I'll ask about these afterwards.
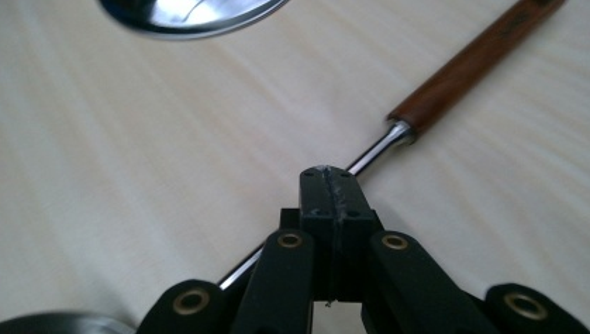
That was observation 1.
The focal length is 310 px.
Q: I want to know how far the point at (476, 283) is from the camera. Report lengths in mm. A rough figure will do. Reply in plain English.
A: The distance between the lens and the point at (476, 283) is 117 mm.
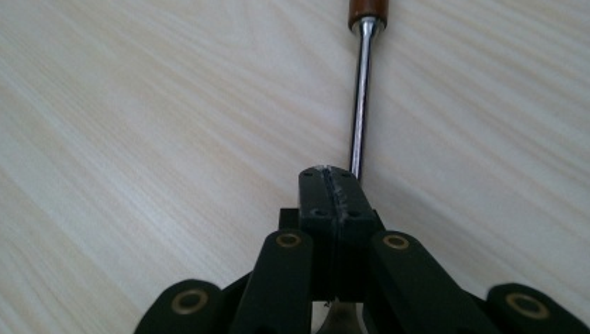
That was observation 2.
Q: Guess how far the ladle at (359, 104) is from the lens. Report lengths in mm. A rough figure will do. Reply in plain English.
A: In this image, the depth of the ladle at (359, 104) is roughly 134 mm.
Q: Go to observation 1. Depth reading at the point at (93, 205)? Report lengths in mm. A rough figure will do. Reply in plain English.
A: The estimated depth of the point at (93, 205) from the camera is 142 mm.
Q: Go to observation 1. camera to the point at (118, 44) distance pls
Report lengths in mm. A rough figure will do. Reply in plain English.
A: The image puts the point at (118, 44) at a depth of 181 mm.
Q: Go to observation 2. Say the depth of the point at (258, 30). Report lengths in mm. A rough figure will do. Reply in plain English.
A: From where the picture was taken, the point at (258, 30) is about 153 mm away.
